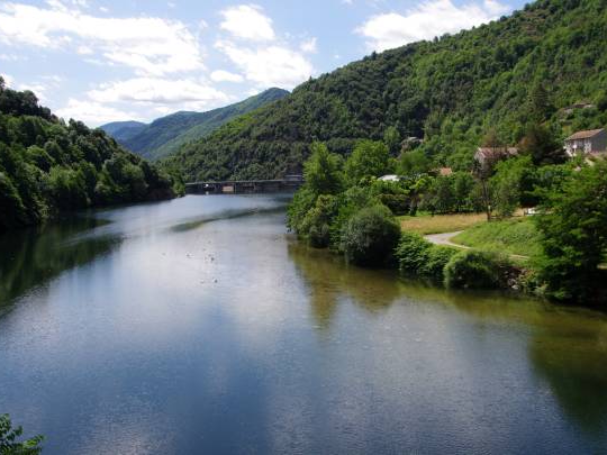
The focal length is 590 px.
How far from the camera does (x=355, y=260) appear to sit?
49432mm

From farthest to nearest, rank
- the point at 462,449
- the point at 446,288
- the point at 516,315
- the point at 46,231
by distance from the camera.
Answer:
the point at 46,231
the point at 446,288
the point at 516,315
the point at 462,449

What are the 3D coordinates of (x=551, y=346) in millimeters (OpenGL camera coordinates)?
(11752, -5648, -27974)

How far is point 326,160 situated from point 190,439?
2135 inches

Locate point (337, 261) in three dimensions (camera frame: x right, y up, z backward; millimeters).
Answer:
(2993, -2937, -51706)

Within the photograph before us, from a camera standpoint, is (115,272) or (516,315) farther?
(115,272)

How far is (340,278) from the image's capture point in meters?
44.5

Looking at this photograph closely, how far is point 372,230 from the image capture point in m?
47.8

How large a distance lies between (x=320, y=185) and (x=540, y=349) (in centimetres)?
4484

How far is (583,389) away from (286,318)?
52.0ft

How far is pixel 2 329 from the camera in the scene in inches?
1239

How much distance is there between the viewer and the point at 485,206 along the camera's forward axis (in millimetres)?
58512

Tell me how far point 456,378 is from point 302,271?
23.9 meters

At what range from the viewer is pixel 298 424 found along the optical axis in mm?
20756

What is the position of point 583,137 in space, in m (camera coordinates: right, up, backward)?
(37.02, 11.87, -77.81)

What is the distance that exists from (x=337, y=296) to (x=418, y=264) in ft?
28.6

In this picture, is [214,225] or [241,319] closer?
[241,319]

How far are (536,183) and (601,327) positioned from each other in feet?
85.6

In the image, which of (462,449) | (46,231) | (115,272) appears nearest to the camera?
(462,449)

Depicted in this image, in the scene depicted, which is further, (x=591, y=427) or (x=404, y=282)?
(x=404, y=282)

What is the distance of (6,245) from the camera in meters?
60.3

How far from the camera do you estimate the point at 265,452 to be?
18992 millimetres

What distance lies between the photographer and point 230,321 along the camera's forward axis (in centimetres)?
3298
